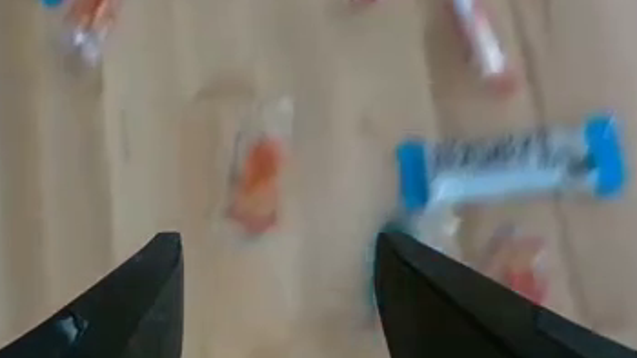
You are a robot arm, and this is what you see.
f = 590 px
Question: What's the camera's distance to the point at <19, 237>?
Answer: Approximately 32.3 centimeters.

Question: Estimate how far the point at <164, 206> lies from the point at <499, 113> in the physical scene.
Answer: Approximately 17.5 centimeters.

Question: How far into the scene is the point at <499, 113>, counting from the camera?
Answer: Approximately 29.4 centimeters.

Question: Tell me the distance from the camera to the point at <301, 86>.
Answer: Approximately 31.0 centimeters.

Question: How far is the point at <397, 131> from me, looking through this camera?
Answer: Approximately 29.9 centimeters.

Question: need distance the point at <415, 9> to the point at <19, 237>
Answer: Approximately 25.2 centimeters.

